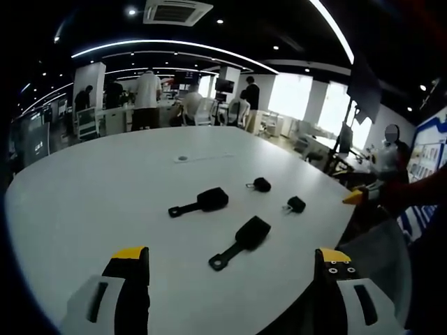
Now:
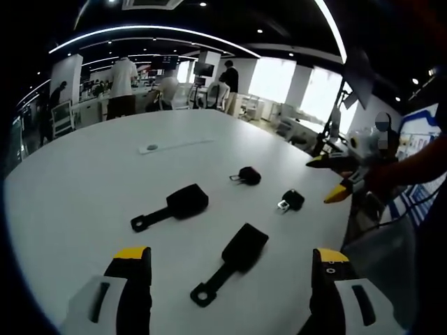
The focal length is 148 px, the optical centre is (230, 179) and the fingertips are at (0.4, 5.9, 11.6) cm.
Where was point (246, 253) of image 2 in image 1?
[253, 236]
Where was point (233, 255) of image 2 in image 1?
[243, 237]
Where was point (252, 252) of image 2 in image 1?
[258, 236]
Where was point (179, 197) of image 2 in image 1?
[206, 195]
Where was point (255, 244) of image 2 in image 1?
[261, 231]
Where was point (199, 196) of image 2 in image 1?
[221, 196]
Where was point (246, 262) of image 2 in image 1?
[252, 243]
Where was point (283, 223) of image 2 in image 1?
[287, 221]
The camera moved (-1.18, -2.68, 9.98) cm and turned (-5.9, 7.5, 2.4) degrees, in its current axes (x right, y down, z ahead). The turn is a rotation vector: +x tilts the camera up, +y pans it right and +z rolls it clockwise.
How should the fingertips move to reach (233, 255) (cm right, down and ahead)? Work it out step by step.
Match in image 1: (243, 237)
Lens distortion: too large to triangulate
Depth by eye ≈ 19.6 cm
Right of the camera ≈ 0.4 cm
Down from the camera ≈ 11.2 cm
From the fingertips = (right, down, depth) - fingertips = (0.4, 11.2, 19.6) - (0.4, 5.9, 11.6) = (0.0, 5.3, 8.0) cm
Between the fingers? no
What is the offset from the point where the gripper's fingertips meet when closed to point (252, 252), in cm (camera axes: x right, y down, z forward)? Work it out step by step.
Match in image 1: (258, 236)
Lens distortion: too large to triangulate
Depth by eye ≈ 19.9 cm
Right of the camera ≈ 3.2 cm
Down from the camera ≈ 10.9 cm
From the fingertips = (right, down, depth) - fingertips = (3.2, 10.9, 19.9) - (0.4, 5.9, 11.6) = (2.8, 5.0, 8.3) cm
Between the fingers? no
